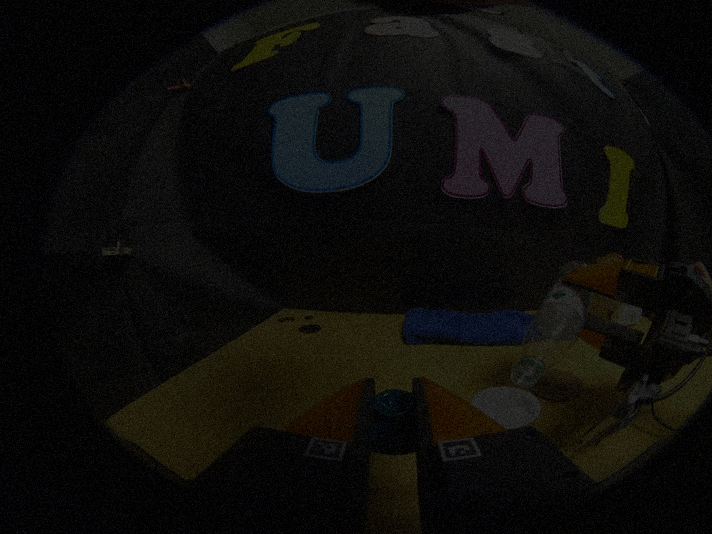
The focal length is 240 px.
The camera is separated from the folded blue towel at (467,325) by 50.4 cm.
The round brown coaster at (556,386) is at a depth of 20.8 cm.
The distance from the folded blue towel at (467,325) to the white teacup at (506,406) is 32.6 cm.
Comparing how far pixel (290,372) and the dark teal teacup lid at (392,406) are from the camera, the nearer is the dark teal teacup lid at (392,406).
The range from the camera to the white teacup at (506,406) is 19.2 cm.
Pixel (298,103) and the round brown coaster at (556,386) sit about 81.4 cm from each other.
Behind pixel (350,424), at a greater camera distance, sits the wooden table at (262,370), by 27.4 cm.
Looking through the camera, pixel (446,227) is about 51.3 cm away.
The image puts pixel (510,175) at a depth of 43.6 cm.
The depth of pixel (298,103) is 43.9 cm.
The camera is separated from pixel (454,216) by 50.1 cm.
